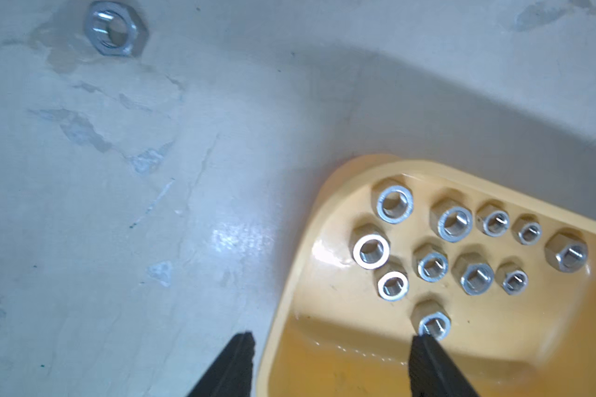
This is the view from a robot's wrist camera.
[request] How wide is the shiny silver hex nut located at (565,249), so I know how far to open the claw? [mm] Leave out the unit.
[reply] 32
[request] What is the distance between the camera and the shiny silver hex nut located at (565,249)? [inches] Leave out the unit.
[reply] 8.6
